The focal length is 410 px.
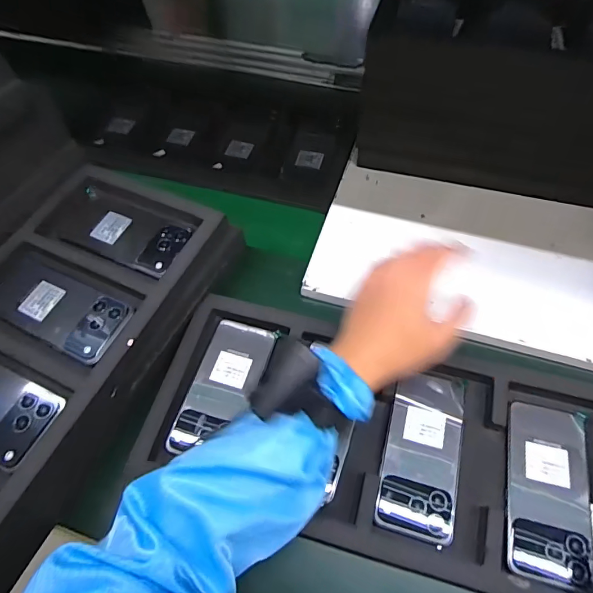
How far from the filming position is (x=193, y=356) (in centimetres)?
48.6

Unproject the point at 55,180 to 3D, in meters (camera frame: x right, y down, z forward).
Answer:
(-0.311, -0.150, 0.531)

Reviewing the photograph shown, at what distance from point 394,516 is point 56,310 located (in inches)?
16.80

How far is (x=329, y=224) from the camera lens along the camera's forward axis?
587 millimetres

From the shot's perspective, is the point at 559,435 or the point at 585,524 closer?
the point at 585,524

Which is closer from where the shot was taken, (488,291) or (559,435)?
(559,435)

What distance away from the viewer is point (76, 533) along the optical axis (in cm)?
42.9

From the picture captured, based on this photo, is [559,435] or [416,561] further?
[559,435]

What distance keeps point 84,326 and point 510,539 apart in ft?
1.57

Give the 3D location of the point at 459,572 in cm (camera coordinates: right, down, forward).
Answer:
(14.6, 24.7, 36.9)

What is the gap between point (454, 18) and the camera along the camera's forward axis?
1.755 feet

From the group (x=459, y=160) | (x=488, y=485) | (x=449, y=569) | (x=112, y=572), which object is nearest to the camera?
(x=112, y=572)

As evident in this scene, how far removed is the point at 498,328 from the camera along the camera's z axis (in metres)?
0.49

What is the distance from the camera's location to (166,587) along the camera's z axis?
30.2cm

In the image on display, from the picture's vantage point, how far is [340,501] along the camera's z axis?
404mm

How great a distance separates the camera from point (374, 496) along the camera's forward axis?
0.40 m

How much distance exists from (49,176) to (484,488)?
622 millimetres

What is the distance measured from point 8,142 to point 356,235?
442 mm

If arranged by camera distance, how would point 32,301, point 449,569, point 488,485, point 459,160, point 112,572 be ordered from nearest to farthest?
1. point 112,572
2. point 449,569
3. point 488,485
4. point 32,301
5. point 459,160

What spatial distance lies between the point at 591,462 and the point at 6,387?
62.4 cm

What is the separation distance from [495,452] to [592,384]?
0.472 ft

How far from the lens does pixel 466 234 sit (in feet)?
1.83

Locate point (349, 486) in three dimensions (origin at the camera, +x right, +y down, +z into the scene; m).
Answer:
(0.053, 0.191, 0.413)
